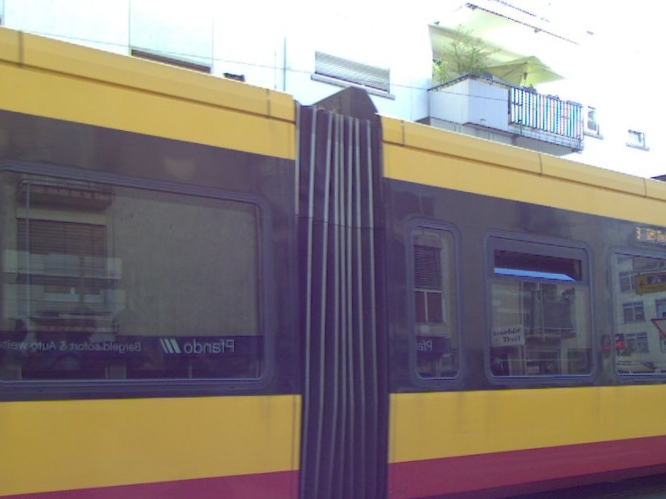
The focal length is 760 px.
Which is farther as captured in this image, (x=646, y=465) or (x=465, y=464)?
(x=646, y=465)

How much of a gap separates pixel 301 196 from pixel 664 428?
4942 millimetres

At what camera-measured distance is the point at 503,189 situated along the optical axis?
6.79 metres

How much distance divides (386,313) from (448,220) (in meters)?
0.96

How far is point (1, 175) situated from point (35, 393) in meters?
1.20

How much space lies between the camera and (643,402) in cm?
775

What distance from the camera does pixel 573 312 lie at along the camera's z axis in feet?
35.8

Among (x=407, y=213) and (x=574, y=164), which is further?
(x=574, y=164)

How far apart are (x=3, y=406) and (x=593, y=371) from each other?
5359 mm

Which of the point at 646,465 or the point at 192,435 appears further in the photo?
the point at 646,465

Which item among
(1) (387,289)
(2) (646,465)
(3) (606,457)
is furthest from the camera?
(2) (646,465)

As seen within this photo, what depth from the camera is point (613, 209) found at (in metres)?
7.78

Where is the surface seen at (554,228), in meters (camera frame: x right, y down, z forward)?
(2.08, -0.18, 7.31)

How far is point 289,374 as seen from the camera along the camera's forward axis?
523 cm

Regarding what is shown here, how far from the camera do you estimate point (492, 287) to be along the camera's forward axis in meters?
6.51

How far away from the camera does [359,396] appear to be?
5598mm

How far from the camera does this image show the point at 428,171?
6231mm

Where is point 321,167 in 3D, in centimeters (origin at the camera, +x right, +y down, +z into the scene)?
(-8, -56, 559)

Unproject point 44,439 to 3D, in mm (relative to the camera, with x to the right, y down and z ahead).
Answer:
(-1663, 1045, 4219)

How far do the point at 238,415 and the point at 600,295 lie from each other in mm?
4308

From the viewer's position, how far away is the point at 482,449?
6270mm

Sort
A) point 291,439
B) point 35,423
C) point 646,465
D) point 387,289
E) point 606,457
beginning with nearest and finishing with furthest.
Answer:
point 35,423 < point 291,439 < point 387,289 < point 606,457 < point 646,465

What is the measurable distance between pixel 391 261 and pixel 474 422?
4.90 ft
